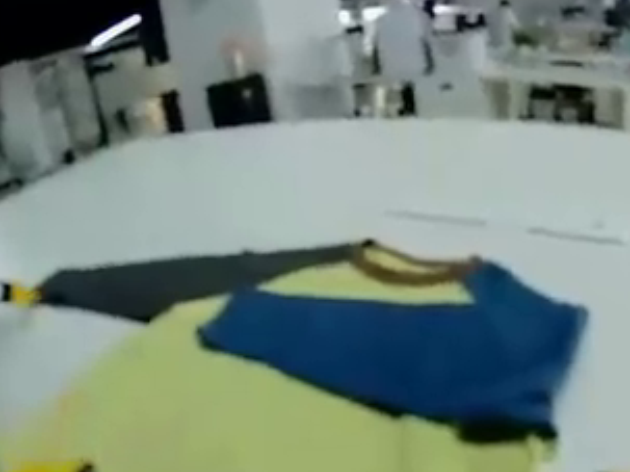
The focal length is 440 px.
Judging from the image, how far is point (221, 213) from the blue sleeve at (410, 348)?
A) 675 millimeters
B) 441 millimeters
C) 288 millimeters
D) 188 millimeters
B)
Could you tell me how far apart point (263, 167) and point (622, 50) really are?
A) 26209 millimeters
B) 5500 millimeters
C) 2520 millimeters
D) 12006 millimeters
B)
Which is at a greater distance from the camera, the blue sleeve at (410, 348) or point (263, 167)?
A) point (263, 167)
B) the blue sleeve at (410, 348)
A)
Where along the depth axis is point (450, 433), counting from the camera?
A) 117 millimeters
B) 231 millimeters
B)
Work out whether point (290, 144) or point (331, 410) is the more distant one.
A) point (331, 410)
B) point (290, 144)
B)
Which one is closer up, point (221, 213) or point (593, 333)?
A) point (593, 333)
B) point (221, 213)
A)
how far apart point (290, 144) and point (331, 410)
A) 1320 millimeters
B) 2002 millimeters
C) 870 millimeters
C)
What depth does the camera see point (622, 50) at?
A) 4096 millimeters
B) 1902 millimeters
A)
